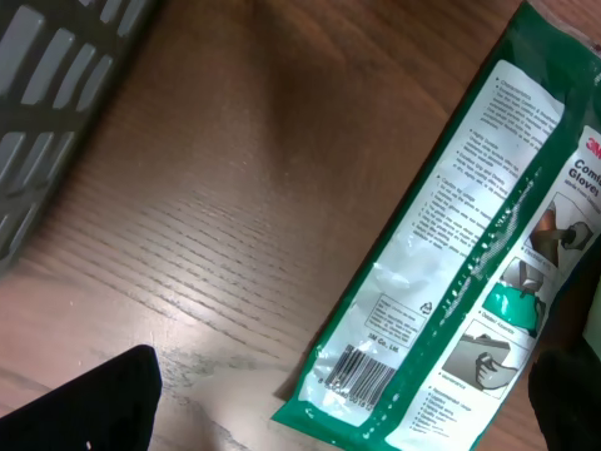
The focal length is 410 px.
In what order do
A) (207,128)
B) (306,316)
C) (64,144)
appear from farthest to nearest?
(306,316)
(207,128)
(64,144)

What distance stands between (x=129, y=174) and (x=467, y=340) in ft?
0.742

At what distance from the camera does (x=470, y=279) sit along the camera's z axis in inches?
9.76

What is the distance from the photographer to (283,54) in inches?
9.11

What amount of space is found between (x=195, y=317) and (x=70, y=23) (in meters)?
0.169

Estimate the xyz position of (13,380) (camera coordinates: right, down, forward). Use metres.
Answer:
(-0.166, 0.090, 0.253)

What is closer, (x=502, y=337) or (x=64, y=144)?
(x=64, y=144)

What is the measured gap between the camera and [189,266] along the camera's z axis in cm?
24.8

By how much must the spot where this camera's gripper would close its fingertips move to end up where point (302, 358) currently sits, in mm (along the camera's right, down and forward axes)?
(-7, 51, 166)

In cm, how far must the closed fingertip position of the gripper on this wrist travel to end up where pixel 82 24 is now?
13.5

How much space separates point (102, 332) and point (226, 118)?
0.145 m

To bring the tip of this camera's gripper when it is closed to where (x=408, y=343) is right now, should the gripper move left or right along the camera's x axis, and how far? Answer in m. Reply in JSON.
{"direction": "right", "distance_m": 0.059}

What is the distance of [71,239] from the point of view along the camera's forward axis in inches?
9.52

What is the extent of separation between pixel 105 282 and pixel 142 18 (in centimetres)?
14.4

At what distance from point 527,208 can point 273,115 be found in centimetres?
16.5

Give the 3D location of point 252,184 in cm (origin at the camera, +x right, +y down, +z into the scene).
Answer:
(-2.7, -2.4, 24.2)

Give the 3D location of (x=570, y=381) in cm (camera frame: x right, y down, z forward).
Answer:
(5.3, 3.1, 7.4)

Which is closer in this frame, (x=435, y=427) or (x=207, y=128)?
(x=207, y=128)

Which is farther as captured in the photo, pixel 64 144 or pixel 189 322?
pixel 189 322

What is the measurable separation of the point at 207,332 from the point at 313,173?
0.116 metres

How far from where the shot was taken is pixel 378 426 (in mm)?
257

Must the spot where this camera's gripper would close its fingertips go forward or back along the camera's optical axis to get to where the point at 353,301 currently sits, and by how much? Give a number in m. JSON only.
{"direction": "forward", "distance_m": 0.153}

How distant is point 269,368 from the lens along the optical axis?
10.26 inches

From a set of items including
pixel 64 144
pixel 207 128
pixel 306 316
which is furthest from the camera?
pixel 306 316

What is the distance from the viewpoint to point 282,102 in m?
0.235

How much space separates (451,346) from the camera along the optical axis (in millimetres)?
251

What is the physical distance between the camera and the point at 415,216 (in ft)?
0.786
